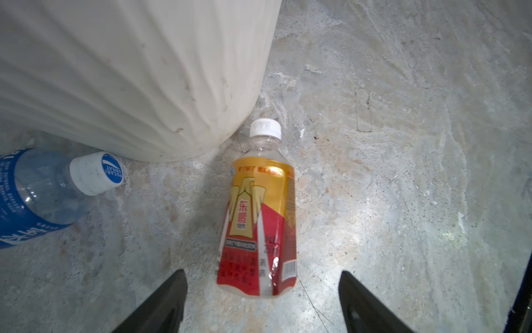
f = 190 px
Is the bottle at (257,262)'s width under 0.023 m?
nope
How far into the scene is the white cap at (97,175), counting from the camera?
approx. 0.144 m
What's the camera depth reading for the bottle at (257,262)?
approx. 0.126 m
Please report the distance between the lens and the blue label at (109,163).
approx. 0.157 m
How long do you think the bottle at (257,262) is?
approx. 0.134 m
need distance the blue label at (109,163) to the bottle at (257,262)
approx. 0.144 m
